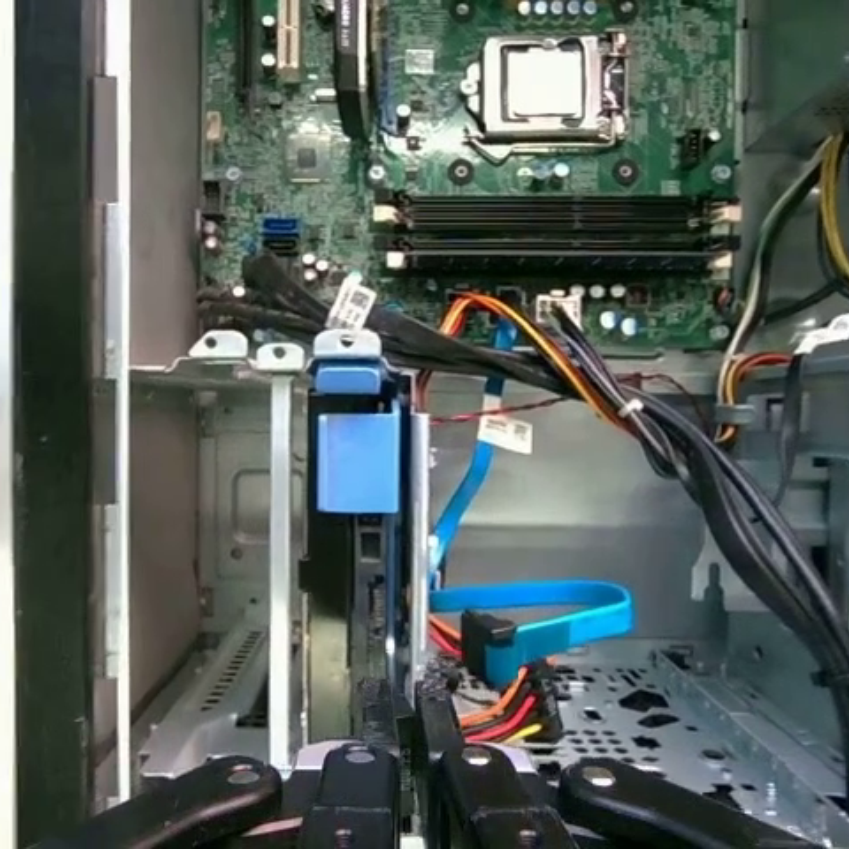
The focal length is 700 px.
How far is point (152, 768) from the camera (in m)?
0.193
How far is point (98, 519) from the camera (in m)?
0.176
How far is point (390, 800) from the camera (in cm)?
9.8
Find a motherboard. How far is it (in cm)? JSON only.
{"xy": [529, 151], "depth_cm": 31.6}
